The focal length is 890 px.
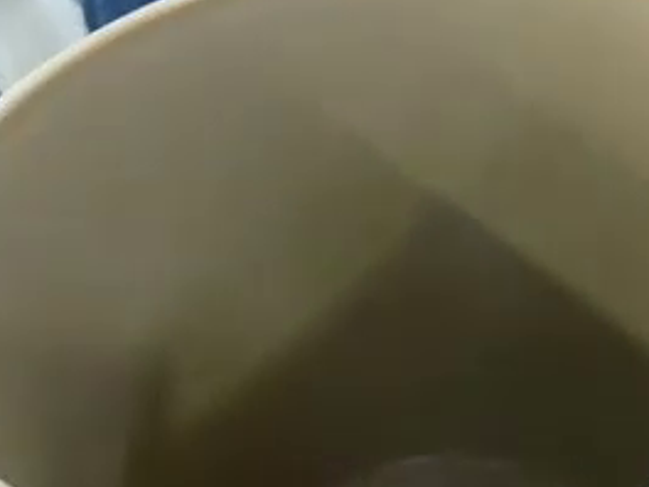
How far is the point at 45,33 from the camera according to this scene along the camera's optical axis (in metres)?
3.420

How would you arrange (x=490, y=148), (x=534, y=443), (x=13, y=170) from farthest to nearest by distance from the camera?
1. (x=534, y=443)
2. (x=490, y=148)
3. (x=13, y=170)

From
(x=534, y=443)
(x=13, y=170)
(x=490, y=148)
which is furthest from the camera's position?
(x=534, y=443)

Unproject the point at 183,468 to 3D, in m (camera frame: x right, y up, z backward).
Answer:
(-0.020, -0.031, -0.120)

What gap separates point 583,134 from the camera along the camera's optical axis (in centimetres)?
10.9

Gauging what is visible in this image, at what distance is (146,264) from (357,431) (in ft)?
0.161

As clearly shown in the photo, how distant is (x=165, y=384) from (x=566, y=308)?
56 millimetres

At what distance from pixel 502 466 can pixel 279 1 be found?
0.269ft

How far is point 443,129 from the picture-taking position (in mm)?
118

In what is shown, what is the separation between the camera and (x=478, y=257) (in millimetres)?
125

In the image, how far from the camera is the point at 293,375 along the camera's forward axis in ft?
0.432

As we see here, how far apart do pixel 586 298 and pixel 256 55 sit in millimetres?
55

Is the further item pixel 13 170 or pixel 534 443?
pixel 534 443

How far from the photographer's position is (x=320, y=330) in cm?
13.1

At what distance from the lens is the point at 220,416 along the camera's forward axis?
0.125 m

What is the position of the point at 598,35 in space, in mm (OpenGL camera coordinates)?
(32, 25, -102)

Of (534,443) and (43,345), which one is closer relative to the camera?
(43,345)

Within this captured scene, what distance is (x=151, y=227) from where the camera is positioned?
0.111 metres

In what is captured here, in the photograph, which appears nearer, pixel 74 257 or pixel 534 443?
pixel 74 257

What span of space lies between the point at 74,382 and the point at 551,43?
70 millimetres

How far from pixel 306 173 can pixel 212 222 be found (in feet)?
0.046

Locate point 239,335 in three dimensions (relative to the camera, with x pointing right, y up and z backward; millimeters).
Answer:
(-12, -13, -124)

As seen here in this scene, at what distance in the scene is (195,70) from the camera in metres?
0.109
